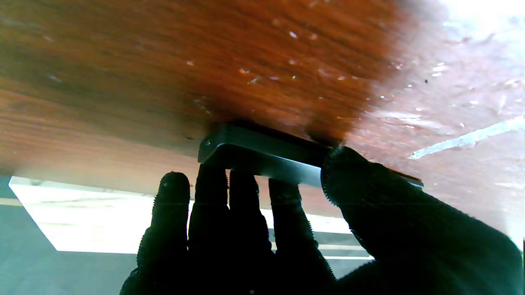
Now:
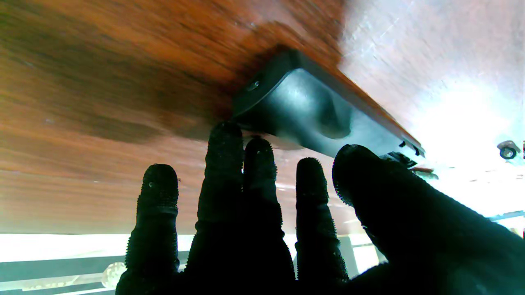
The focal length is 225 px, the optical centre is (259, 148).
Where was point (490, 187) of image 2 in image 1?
out of view
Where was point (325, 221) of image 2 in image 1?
on the gripper
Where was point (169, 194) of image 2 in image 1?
on the gripper
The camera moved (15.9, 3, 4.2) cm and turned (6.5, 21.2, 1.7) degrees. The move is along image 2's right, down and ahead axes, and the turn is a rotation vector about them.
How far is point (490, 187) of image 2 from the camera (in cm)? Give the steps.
In image 1: out of view, so can't triangulate
Depth by eye: about 31.0 cm
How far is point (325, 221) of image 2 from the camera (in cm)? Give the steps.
In image 1: it moves with the camera, so can't triangulate
Depth by eye: about 12.1 cm
